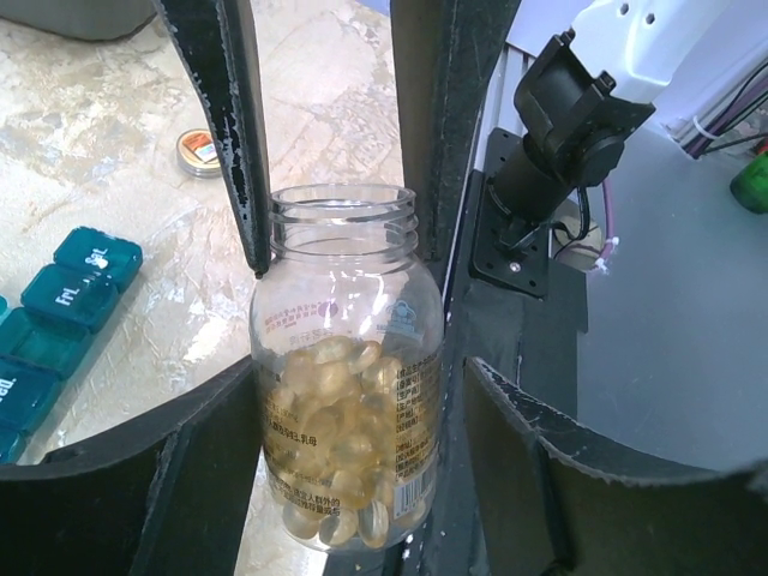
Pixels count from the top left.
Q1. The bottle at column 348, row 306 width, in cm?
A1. 4.8 cm

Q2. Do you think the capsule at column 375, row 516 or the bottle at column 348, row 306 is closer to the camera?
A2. The bottle

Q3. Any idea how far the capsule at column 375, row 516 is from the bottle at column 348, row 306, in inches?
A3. 2.5 in

